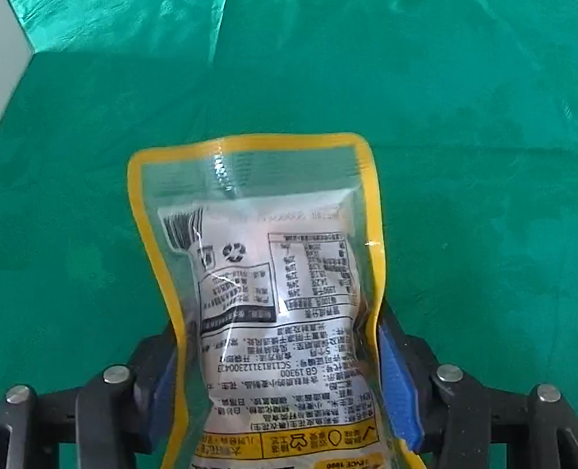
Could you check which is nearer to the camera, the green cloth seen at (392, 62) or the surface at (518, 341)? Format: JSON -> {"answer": "surface at (518, 341)"}
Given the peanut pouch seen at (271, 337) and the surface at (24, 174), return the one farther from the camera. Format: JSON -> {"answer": "surface at (24, 174)"}
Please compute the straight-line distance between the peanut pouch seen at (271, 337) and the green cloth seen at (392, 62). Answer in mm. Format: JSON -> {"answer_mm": 179}
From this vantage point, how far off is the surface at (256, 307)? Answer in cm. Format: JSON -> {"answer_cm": 11}
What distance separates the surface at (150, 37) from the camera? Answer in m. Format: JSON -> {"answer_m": 0.21}
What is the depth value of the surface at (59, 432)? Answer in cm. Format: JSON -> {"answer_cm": 6}
